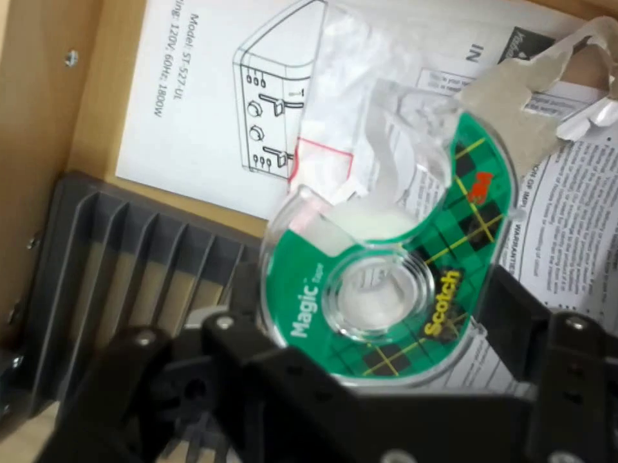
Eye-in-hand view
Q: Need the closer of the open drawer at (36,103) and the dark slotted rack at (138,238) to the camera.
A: The nearer one is the open drawer.
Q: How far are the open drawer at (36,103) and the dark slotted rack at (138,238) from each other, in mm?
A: About 88 mm, straight-line.
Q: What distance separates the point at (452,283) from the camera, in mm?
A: Around 162 mm.
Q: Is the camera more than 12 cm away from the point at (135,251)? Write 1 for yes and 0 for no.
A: 1
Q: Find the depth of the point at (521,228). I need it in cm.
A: Estimated at 26.8 cm.
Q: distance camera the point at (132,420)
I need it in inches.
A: 3.3 in, roughly.
